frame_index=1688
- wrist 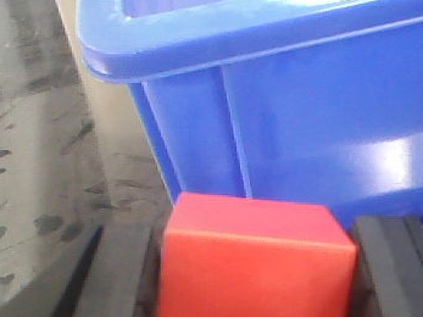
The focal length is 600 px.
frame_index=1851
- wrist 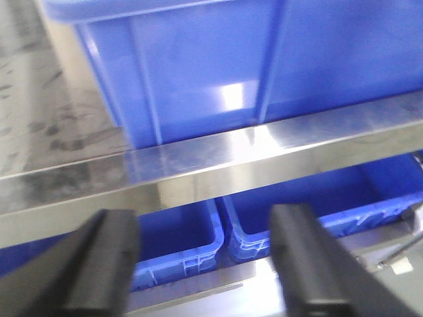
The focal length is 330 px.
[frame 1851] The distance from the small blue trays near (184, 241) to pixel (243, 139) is 0.467 metres.
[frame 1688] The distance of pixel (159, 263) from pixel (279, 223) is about 0.024 metres.
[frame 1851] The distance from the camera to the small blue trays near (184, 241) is 0.693 metres.
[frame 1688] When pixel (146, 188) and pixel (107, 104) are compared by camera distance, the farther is pixel (107, 104).
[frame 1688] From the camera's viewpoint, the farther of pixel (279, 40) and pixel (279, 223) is pixel (279, 40).
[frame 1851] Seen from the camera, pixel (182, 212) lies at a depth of 0.727 metres.
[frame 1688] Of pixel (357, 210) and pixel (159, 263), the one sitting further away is pixel (357, 210).
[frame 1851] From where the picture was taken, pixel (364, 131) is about 0.288 metres away.
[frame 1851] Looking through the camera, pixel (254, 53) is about 0.238 metres away.
